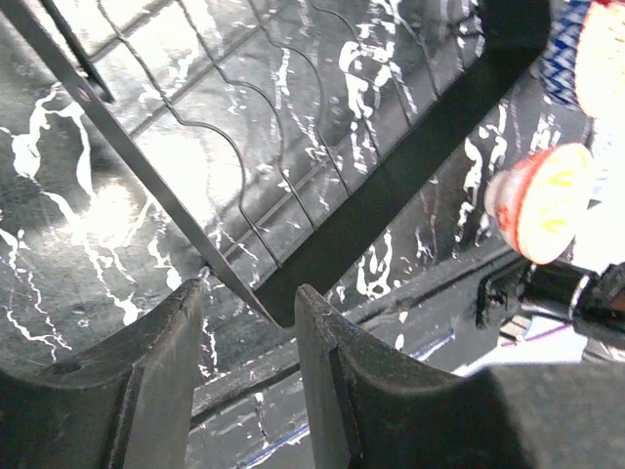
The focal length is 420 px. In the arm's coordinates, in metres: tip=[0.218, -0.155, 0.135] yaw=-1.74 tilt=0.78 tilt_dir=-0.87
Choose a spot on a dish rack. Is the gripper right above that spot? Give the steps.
Dish rack: pixel (343, 122)
Where the gripper would land: (138, 214)
Offset right in the image ~ 0.154 m
Offset up in the image ~ 0.049 m
Image right, in the arm's axes = (cos(yaw), sin(yaw)) = (cos(-1.74), sin(-1.74)) = (-0.168, -0.986)
Image up, in the arm's axes = (-sin(yaw), cos(yaw)) = (0.986, -0.168)
Move = offset right * image right + offset up * image up = 0.154 * (-0.168, -0.986) + 0.049 * (0.986, -0.168) = (0.022, -0.160) m
Target = tip + move = (0.218, -0.155) + (0.022, -0.160) = (0.240, -0.315) m
Length of the move = sqrt(0.022**2 + (-0.160)**2) = 0.162 m
Lined up (within 0.02 m)? 0.162 >= 0.02, so no
